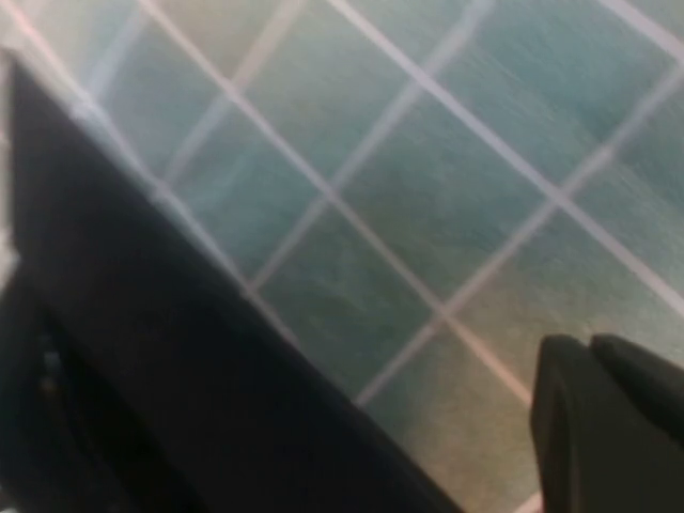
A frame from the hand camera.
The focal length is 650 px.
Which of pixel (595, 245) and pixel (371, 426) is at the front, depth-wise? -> pixel (595, 245)
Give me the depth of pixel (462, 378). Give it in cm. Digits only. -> 17.3
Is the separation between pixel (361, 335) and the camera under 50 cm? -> Yes
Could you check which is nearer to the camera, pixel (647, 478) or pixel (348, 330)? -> pixel (647, 478)
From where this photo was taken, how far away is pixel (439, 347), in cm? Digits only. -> 17.5
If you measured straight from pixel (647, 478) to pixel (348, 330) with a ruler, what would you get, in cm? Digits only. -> 11.9
